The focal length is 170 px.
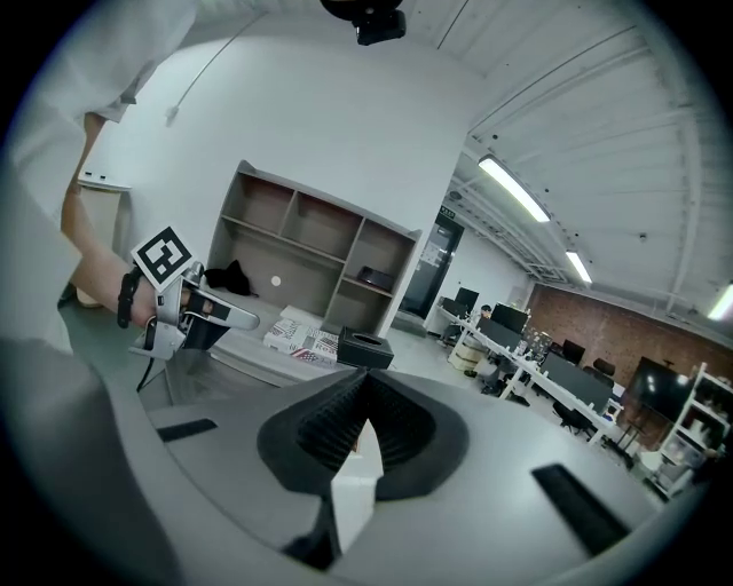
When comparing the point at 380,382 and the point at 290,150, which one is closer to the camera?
the point at 380,382

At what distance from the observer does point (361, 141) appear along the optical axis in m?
0.712

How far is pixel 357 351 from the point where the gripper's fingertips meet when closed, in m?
0.526

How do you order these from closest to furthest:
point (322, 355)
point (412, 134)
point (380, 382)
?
point (380, 382)
point (322, 355)
point (412, 134)

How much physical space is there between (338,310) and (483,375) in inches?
138.04

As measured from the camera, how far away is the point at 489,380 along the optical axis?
2215mm

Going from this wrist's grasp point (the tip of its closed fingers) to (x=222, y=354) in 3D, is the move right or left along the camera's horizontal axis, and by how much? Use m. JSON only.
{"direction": "left", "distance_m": 0.425}

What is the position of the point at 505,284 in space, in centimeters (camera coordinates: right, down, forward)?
(359.5, -8.0, 390.9)

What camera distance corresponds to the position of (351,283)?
0.870 m

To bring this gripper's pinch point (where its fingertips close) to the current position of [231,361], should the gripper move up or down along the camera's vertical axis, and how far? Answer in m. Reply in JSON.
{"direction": "down", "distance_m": 0.161}

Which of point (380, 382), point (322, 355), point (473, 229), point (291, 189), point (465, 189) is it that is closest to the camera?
point (380, 382)

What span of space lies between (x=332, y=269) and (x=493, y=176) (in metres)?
1.870

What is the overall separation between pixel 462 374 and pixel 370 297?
2815mm

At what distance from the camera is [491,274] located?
380.4 centimetres

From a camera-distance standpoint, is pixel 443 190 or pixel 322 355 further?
pixel 443 190

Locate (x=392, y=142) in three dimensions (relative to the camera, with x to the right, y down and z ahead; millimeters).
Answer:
(114, -746, 732)

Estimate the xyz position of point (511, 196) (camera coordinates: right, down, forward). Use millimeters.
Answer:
(2109, -1364, 1979)

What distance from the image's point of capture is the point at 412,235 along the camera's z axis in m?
0.781

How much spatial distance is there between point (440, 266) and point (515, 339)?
7.727 feet

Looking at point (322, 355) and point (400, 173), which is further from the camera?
point (400, 173)

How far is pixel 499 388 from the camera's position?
2.118 meters

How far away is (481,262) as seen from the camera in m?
3.721

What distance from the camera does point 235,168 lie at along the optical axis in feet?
2.124

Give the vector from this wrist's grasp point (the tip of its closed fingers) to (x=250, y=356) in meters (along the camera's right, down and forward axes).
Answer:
(-0.344, 0.150, 0.322)

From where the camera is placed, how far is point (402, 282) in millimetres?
772

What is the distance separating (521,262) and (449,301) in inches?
89.10

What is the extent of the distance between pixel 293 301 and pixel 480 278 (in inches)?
168.17
